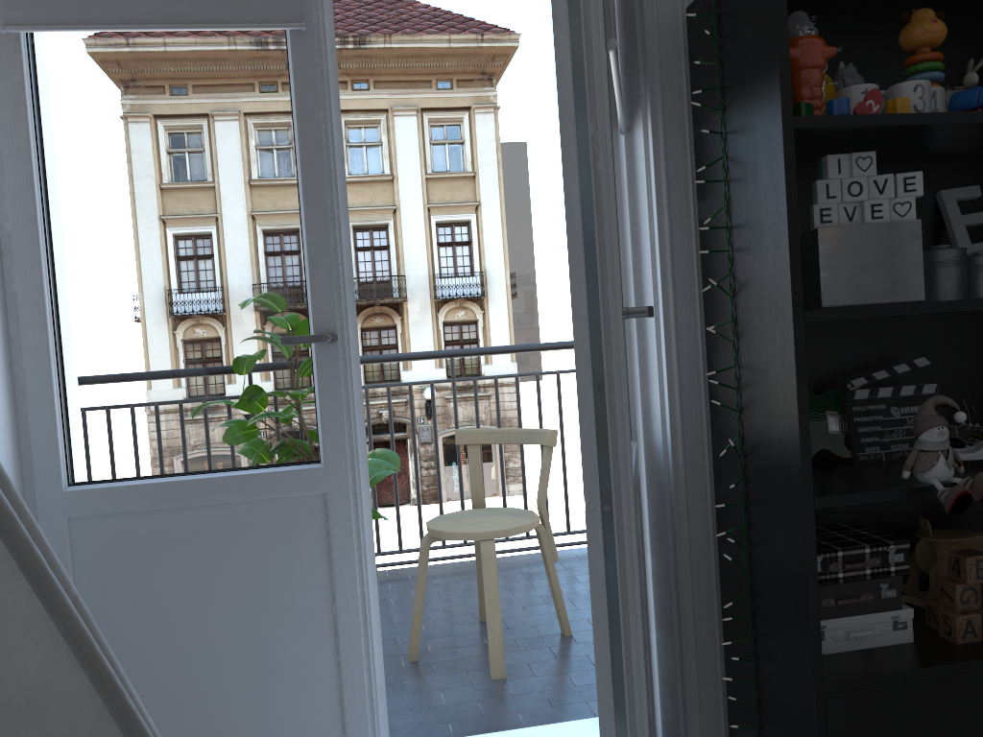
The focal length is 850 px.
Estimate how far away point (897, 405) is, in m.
1.651
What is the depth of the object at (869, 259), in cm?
148.4
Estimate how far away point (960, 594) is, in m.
1.522
